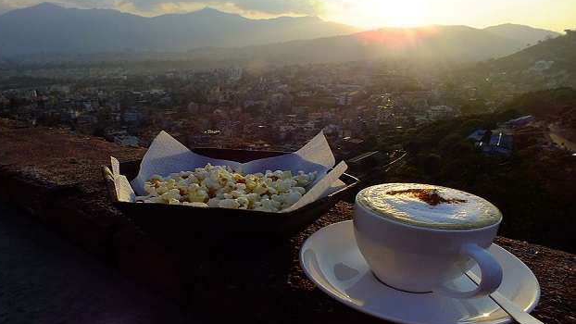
> Tell me the distance from the viewpoint to the saucer @ column 410, row 307.
12.7 inches
> Under 6 inches from the camera, the metal spoon @ column 509, row 305?
no
> closer to camera: point column 367, row 212 or point column 190, row 261?
point column 367, row 212
> Guess how far the cappuccino cup @ column 426, row 237 is from the lens.
12.5 inches
> So how far away from us is point column 452, row 240 in this picture?
12.5 inches
